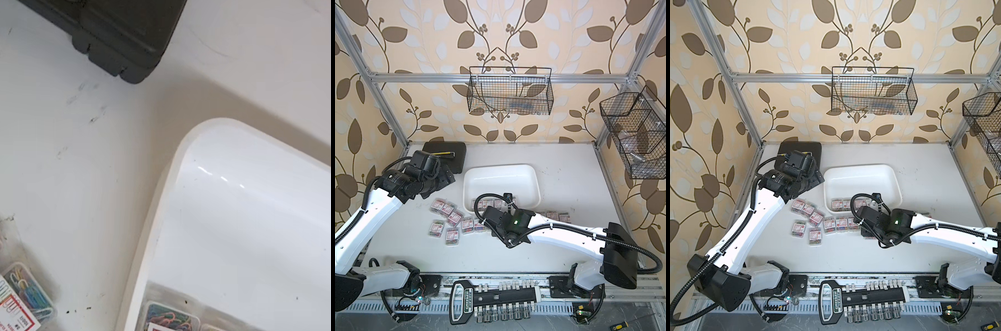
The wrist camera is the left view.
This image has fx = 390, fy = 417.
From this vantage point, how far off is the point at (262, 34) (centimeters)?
about 44.9 cm
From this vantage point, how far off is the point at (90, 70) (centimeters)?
about 35.9 cm
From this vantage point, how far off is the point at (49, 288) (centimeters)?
about 30.3 cm
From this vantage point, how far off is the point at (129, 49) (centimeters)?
about 32.2 cm
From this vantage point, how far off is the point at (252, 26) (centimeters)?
about 44.4 cm
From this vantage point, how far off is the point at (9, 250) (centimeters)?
about 29.8 cm
